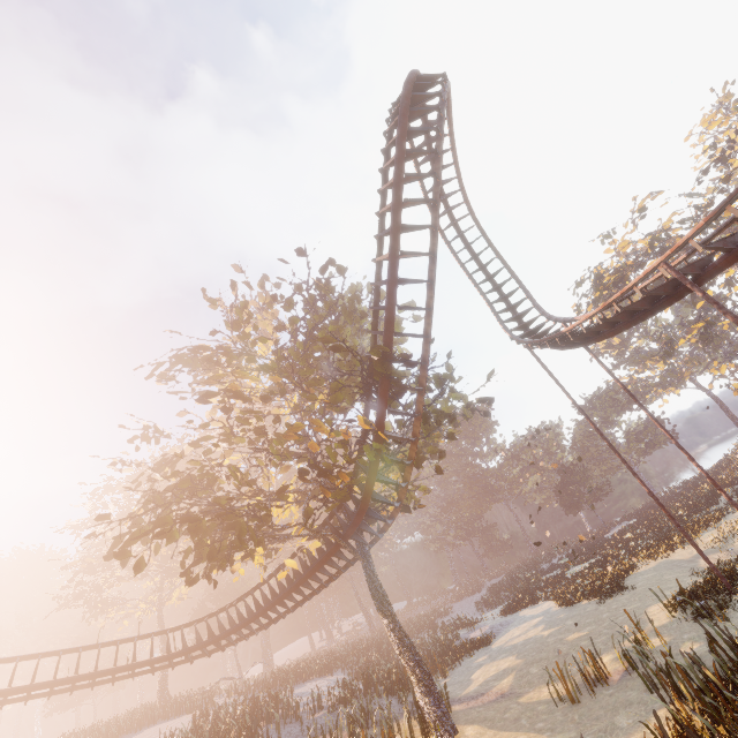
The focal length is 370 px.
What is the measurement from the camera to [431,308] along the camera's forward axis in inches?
492

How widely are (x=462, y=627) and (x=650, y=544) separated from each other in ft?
56.4

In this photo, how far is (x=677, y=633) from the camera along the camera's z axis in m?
12.3

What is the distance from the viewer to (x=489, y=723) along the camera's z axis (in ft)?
40.1

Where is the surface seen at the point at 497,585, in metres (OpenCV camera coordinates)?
(15.91, 26.75, 45.66)

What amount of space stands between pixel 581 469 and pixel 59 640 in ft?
261

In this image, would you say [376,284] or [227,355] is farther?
[227,355]

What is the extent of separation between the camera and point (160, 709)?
111 ft

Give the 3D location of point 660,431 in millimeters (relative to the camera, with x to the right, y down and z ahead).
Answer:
(48947, 10565, 62031)

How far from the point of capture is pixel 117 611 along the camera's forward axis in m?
42.5

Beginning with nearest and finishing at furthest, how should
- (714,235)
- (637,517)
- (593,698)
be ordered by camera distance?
(714,235)
(593,698)
(637,517)

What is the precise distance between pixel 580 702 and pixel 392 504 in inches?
316

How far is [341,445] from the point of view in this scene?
38.7ft

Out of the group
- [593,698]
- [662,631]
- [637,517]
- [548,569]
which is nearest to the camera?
[593,698]

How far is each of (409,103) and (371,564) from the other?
17571 mm

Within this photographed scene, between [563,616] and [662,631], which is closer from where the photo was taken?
[662,631]

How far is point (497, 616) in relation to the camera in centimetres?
3036

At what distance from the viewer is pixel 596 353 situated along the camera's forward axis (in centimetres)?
6962

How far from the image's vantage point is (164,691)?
34500 mm

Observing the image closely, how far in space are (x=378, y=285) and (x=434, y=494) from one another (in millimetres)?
69933

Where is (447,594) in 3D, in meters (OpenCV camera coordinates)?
(15.52, 44.29, 72.50)

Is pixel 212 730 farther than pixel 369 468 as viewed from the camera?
Yes

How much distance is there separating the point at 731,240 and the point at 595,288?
31.9 meters
